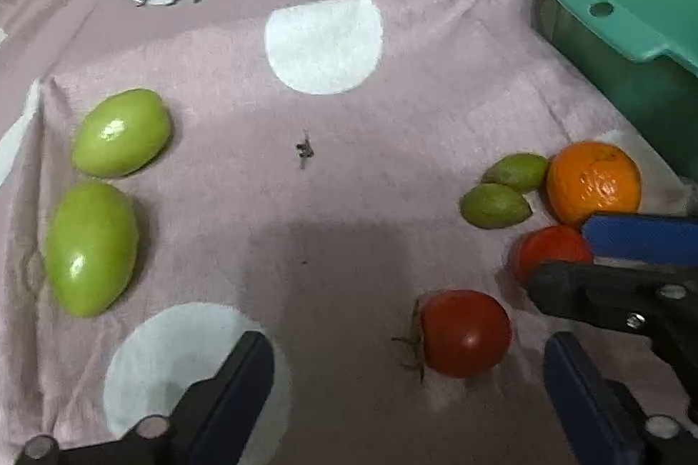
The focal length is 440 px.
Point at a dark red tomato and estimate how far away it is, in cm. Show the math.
Position in the image: (467, 333)
Edge pixels: (462, 290), (470, 377)
Size in pixels = sqrt((470 - 462)^2 + (377 - 290)^2) = 87 px
Actual size ≈ 2.8 cm
Distance from the camera = focal length * actual size / size in pixels = 440 * 2.8 / 87 = 14.2 cm
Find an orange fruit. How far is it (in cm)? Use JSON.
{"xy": [590, 178], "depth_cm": 17.2}
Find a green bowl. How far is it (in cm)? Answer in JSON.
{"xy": [689, 68], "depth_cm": 15.9}
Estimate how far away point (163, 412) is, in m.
0.117
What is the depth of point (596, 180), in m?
0.171
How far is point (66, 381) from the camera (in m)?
0.106
